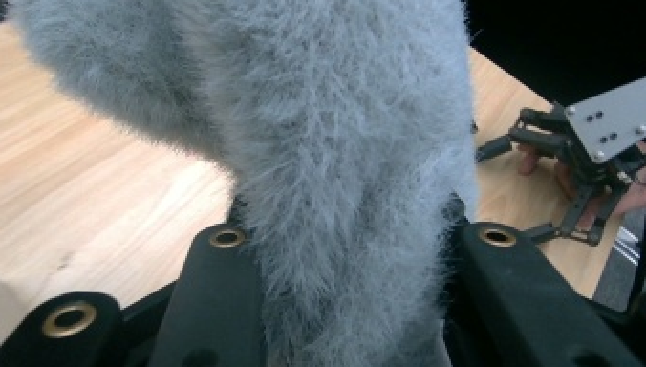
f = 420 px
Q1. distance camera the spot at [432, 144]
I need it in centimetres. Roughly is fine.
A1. 8 cm

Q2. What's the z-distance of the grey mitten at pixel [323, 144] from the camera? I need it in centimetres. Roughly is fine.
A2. 8 cm

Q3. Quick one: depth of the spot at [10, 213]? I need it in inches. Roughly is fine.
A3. 12 in

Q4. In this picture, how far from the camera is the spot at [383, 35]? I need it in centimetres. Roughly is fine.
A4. 8 cm

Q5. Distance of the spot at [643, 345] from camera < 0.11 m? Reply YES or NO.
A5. YES

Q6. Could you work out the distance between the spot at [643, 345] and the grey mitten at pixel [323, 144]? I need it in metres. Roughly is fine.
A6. 0.06 m

